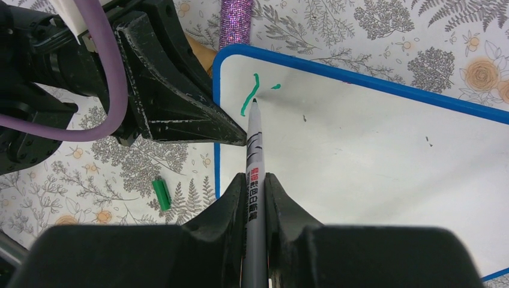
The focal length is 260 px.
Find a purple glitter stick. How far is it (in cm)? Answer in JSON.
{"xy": [230, 25], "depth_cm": 30.3}
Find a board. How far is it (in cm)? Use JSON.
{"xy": [388, 152], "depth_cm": 19.0}
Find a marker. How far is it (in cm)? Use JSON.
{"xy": [249, 268], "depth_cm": 9.1}
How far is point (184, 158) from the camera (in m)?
0.341
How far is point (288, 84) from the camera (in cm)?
17.4
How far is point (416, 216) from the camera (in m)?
0.230
